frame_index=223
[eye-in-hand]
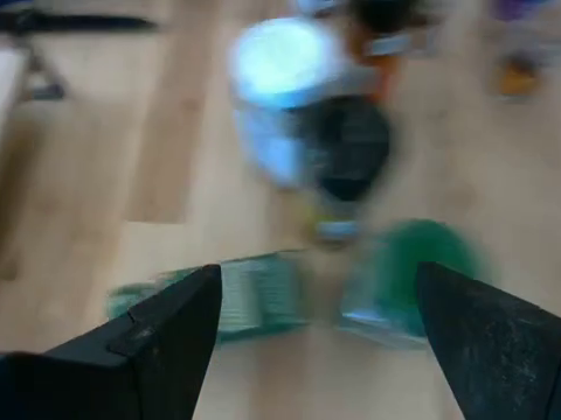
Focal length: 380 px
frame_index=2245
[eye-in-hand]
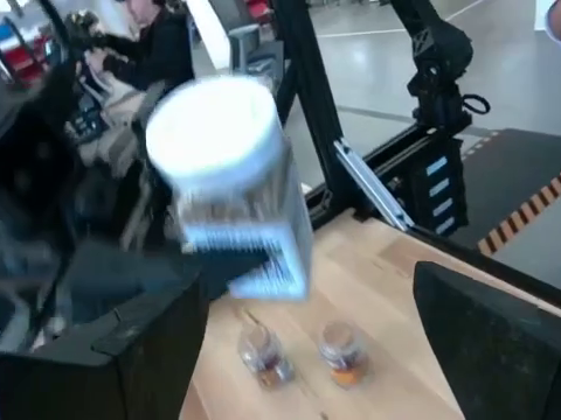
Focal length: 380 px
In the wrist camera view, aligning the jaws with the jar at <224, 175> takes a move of 0.030 metres to the left and 0.021 metres up.
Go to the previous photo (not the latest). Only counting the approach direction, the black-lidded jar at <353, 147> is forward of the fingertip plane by 0.063 metres.
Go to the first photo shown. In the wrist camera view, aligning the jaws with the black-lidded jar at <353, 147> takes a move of 0.021 metres to the right and 0.027 metres up.
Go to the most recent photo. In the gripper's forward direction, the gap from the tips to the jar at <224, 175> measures 0.038 metres.
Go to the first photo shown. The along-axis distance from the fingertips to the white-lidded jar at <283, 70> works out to 0.084 metres.
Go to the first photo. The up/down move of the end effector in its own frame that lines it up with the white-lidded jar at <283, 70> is 0.058 metres up.
